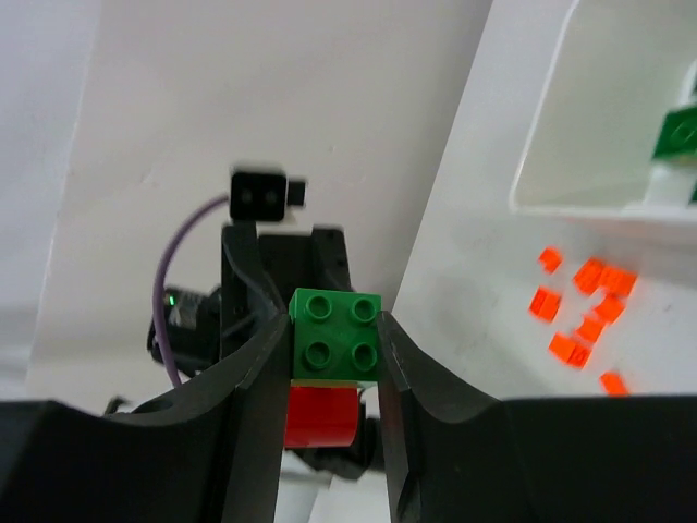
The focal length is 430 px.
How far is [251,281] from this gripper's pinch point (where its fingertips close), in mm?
101

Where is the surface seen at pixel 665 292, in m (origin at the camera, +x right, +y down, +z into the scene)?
(0.190, 0.017, 0.257)

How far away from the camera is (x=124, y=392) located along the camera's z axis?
746 mm

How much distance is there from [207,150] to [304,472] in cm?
56.0

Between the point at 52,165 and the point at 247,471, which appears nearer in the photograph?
the point at 247,471

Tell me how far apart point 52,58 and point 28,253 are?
0.309 meters

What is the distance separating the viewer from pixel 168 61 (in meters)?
0.645

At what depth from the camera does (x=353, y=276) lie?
776 mm

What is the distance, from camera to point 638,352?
0.264 meters

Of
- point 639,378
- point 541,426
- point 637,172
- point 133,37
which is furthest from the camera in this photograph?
point 133,37

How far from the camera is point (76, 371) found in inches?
28.58

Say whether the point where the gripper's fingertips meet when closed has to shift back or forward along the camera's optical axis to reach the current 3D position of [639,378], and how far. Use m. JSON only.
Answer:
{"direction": "forward", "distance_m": 0.110}

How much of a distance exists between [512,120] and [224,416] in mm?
508

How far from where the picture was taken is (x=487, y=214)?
49.3 centimetres

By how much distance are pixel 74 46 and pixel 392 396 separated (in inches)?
31.08

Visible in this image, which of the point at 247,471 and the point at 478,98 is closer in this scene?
the point at 247,471

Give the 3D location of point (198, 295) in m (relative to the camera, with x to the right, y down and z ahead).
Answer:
(-0.124, 0.025, 0.350)

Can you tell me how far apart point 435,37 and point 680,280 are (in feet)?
1.954

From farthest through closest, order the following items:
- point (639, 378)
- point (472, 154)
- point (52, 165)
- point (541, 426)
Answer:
1. point (52, 165)
2. point (472, 154)
3. point (639, 378)
4. point (541, 426)

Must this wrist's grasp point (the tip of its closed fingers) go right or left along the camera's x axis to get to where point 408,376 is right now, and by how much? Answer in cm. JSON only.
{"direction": "right", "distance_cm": 1.7}

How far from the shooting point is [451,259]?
555 millimetres

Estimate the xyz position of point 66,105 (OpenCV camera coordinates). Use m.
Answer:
(-0.441, -0.248, 0.661)

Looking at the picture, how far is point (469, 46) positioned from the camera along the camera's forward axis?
71.5cm

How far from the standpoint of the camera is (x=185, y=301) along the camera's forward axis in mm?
340

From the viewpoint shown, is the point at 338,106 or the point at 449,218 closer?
the point at 449,218

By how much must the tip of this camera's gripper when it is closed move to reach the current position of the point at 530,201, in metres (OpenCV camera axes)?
(0.122, -0.060, 0.129)

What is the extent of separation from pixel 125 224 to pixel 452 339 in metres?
0.536
